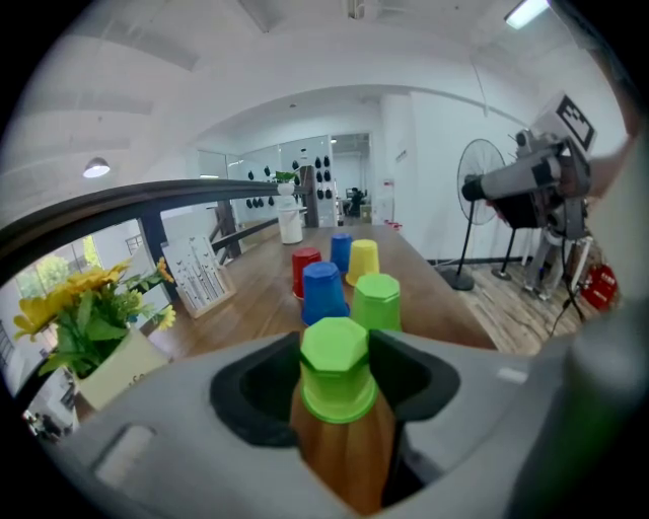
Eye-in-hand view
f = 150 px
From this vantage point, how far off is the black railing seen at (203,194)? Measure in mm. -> 391
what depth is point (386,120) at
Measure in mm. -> 2140
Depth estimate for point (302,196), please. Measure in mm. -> 1535
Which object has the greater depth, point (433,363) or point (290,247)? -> point (290,247)
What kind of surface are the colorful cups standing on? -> A brown wooden tabletop.
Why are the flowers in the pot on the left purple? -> They're yellow, not purple.
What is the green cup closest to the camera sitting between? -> It is between the two black jaws of the gripper.
